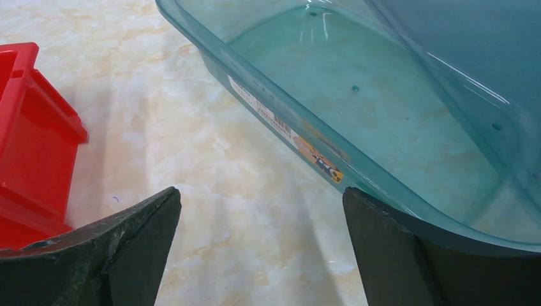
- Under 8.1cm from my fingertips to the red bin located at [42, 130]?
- No
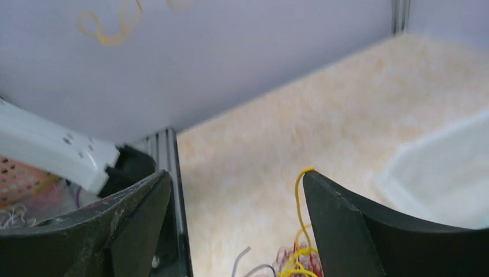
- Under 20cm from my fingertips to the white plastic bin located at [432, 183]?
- No
